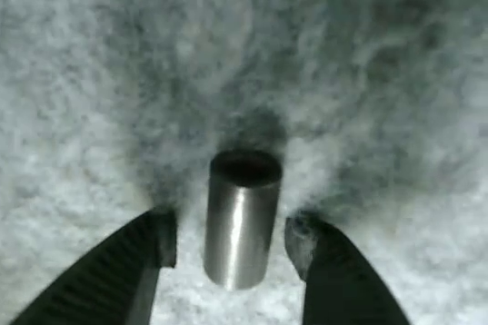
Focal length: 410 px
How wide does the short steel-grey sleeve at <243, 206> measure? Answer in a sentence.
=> The width of the short steel-grey sleeve at <243, 206> is 19 millimeters.
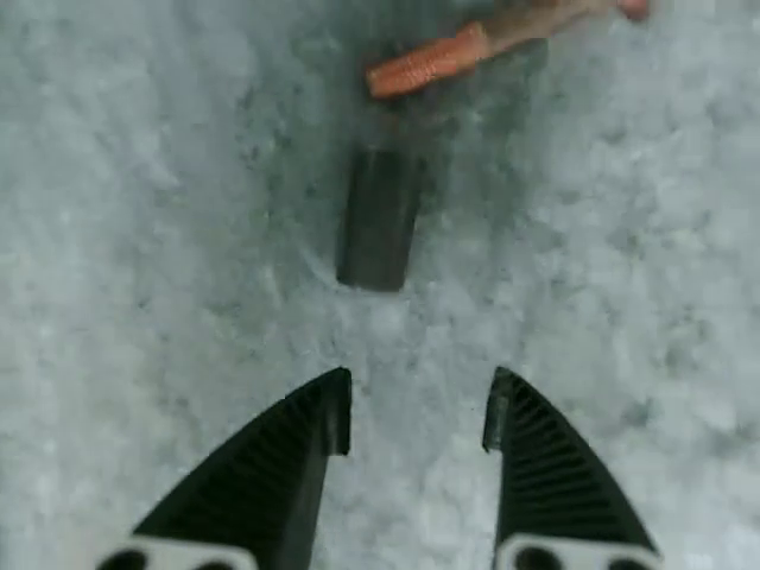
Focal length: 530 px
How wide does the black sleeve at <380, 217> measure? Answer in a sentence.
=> The width of the black sleeve at <380, 217> is 18 millimeters.
